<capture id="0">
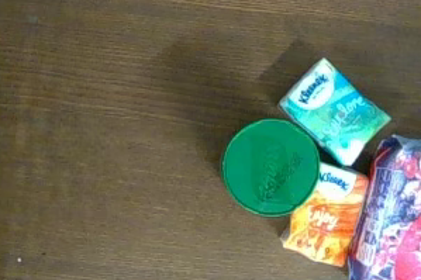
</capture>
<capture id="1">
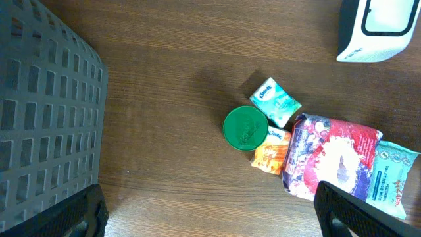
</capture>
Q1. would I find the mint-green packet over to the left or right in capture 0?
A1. right

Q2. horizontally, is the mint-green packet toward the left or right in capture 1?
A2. right

